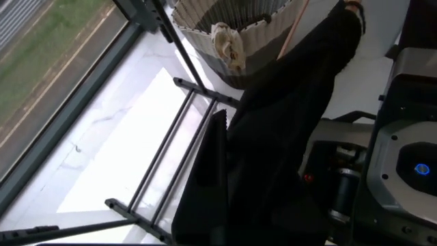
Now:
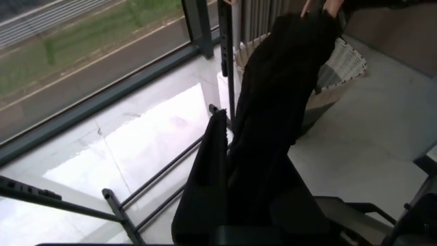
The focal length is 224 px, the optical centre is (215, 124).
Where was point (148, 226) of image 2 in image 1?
[162, 214]
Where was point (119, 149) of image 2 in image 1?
[104, 157]
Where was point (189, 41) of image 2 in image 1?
[127, 21]
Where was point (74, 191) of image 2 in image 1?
[79, 213]
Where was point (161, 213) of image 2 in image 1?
[170, 198]
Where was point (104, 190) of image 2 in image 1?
[106, 201]
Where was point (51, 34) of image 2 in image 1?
out of view
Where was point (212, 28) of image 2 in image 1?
[143, 0]
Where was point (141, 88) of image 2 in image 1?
[99, 90]
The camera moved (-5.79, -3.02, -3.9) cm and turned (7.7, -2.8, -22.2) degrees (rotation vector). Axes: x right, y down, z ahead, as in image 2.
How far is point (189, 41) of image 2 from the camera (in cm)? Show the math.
Same point in image 1: (127, 21)
Lens distortion: small
Without the rotation = (127, 21) rotated by (-7.7, 2.8, 22.2) degrees = (180, 35)
Disparity in x = 180 - 189 = -9 px, too small to triangulate
Depth by eye ~ 157.7 cm
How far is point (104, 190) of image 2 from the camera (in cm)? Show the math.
Same point in image 1: (106, 201)
Lens distortion: small
Without the rotation = (106, 201) rotated by (-7.7, 2.8, 22.2) degrees = (88, 186)
Disparity in x = 88 - 104 = -16 px
Pixels from centre = 88 - 215 = -127 px
Depth = (focal length * move right - pixels from centre * move ahead) / disparity = (224 * (-5.79) - (-127) * (-3.9)) / (-16) = (-1296.96 - 495.3) / (-16) = -1792.26 / (-16) = 112.0 cm
